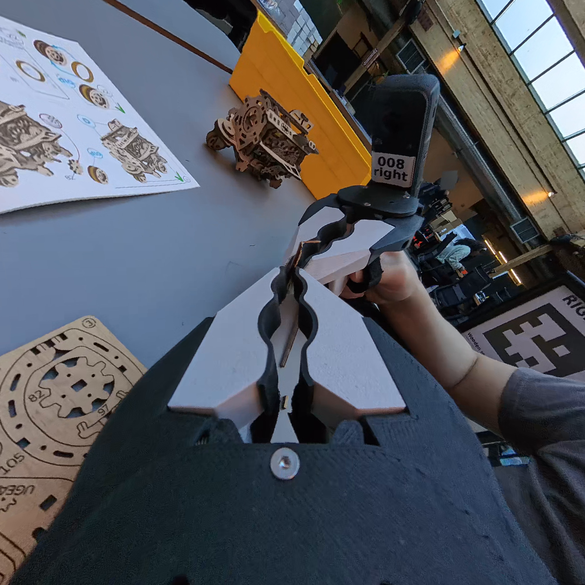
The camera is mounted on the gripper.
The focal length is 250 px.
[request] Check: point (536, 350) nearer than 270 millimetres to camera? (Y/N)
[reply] N
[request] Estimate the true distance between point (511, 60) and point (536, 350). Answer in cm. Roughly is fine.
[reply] approximately 745 centimetres
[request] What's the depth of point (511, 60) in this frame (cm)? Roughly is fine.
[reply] approximately 488 centimetres
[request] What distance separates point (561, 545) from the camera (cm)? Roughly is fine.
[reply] approximately 20 centimetres
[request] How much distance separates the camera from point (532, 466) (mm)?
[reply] approximately 266 millimetres
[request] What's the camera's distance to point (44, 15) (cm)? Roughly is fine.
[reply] approximately 19 centimetres
